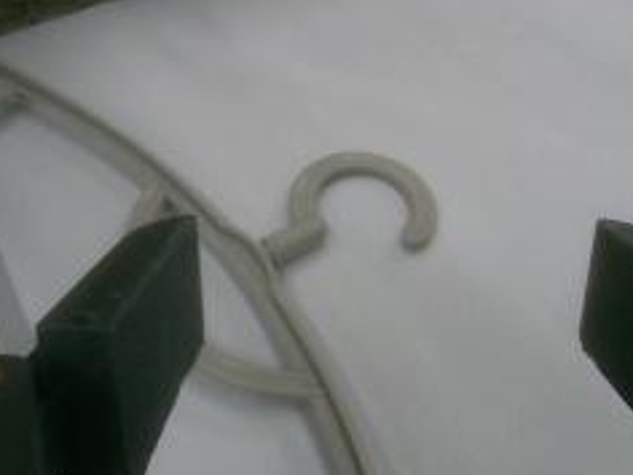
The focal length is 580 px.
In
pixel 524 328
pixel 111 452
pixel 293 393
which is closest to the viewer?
pixel 111 452

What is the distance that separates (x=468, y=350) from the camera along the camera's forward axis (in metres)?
0.215

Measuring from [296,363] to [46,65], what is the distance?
218 millimetres

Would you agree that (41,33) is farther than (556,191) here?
Yes

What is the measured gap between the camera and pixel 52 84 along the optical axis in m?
0.302

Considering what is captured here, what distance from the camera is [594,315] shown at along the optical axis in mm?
101

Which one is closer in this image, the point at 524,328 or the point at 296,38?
the point at 524,328

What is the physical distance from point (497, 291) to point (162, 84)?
0.197 meters

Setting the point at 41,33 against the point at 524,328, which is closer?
the point at 524,328

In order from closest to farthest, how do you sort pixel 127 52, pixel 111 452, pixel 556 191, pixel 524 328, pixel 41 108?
1. pixel 111 452
2. pixel 524 328
3. pixel 556 191
4. pixel 41 108
5. pixel 127 52

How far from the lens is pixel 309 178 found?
0.259 m

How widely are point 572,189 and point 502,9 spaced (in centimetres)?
15.0

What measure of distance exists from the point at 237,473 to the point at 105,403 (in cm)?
12.9

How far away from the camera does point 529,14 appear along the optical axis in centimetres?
35.1

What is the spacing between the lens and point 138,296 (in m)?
0.079

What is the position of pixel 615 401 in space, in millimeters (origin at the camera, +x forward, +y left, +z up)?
(204, -106, -58)

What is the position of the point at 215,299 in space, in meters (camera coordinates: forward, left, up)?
(0.227, 0.038, -0.024)

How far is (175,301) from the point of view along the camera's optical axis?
0.306ft

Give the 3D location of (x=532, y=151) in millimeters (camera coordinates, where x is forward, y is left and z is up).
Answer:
(279, -106, 42)

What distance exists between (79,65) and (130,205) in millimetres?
107

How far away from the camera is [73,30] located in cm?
32.9

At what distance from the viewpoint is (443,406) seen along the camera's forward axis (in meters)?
0.202

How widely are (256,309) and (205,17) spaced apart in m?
0.200
